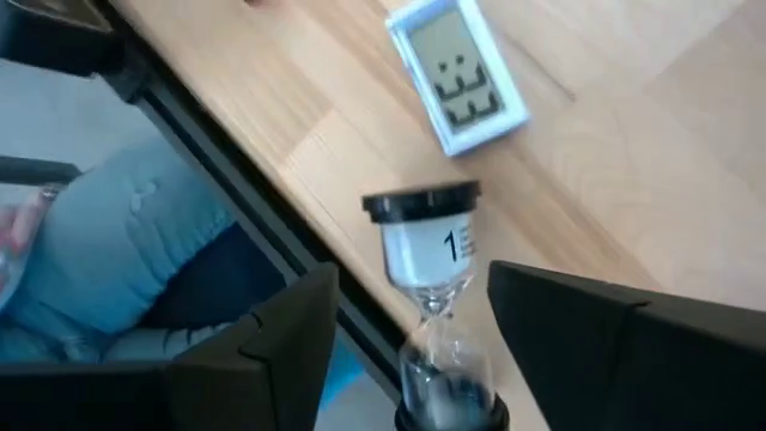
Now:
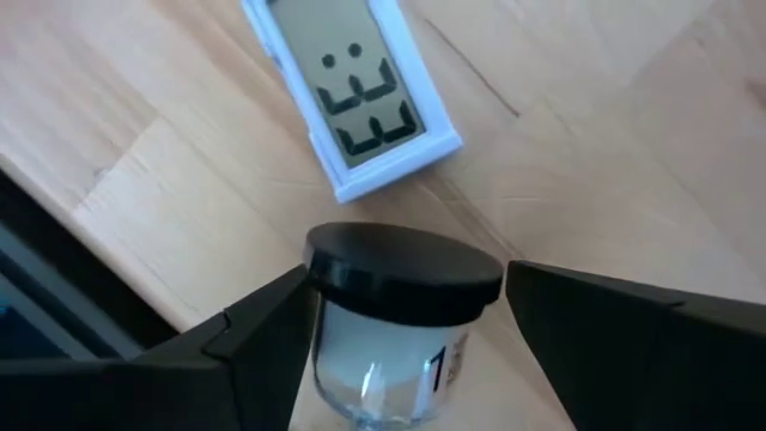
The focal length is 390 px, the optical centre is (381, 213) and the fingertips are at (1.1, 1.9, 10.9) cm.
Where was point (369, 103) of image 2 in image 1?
[468, 93]
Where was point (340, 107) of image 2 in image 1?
[449, 96]
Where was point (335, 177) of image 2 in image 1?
[444, 140]
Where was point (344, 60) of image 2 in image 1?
[452, 66]
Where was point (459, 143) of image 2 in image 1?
[528, 118]
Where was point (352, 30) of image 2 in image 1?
[458, 47]
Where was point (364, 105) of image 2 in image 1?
[465, 94]
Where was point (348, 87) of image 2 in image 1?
[455, 83]
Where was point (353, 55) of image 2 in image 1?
[459, 63]
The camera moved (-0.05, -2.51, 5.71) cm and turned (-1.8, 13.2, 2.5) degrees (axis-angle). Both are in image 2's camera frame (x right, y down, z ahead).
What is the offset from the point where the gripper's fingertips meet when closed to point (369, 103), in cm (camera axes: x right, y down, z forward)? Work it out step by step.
Same point in image 1: (468, 93)
Lens distortion: small
With the camera's turn undone = (468, 93) rotated by (1.8, -13.2, -2.5) degrees = (372, 81)
Parallax in y = 81 - 103 = -22 px
Pixels from centre = 81 - 213 = -132 px
Depth = (focal length * move down - pixels from centre * move ahead) / parallax = (390 * (-2.51) - (-132) * 5.71) / (-22) = (-978.9 - (-753.72)) / (-22) = -225.18 / (-22) = 10.2 cm
Right of the camera = (x - centre x) * depth / focal length = (369 - 381) * 10.2 / 390 = -0.3 cm
Down from the camera = (y - centre y) * depth / focal length = (103 - 213) * 10.2 / 390 = -2.9 cm
Offset = (right, down, depth) - fingertips = (-0.3, -2.9, 10.2) - (1.1, 1.9, 10.9) = (-1.4, -4.8, -0.7) cm
Would closing now pinch that exact spot? no
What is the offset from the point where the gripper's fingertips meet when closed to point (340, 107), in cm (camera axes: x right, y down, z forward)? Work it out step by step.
Same point in image 1: (449, 96)
Lens distortion: small
With the camera's turn undone = (449, 96) rotated by (1.8, -13.2, -2.5) degrees = (353, 83)
Parallax in y = 83 - 107 = -24 px
Pixels from centre = 83 - 213 = -130 px
Depth = (focal length * move down - pixels from centre * move ahead) / parallax = (390 * (-2.51) - (-130) * 5.71) / (-24) = (-978.9 - (-742.3)) / (-24) = -236.6 / (-24) = 9.9 cm
Right of the camera = (x - centre x) * depth / focal length = (340 - 381) * 9.9 / 390 = -1.0 cm
Down from the camera = (y - centre y) * depth / focal length = (107 - 213) * 9.9 / 390 = -2.7 cm
Offset = (right, down, depth) - fingertips = (-1.0, -2.7, 9.9) - (1.1, 1.9, 10.9) = (-2.1, -4.6, -1.0) cm
Would closing now pinch that exact spot? no
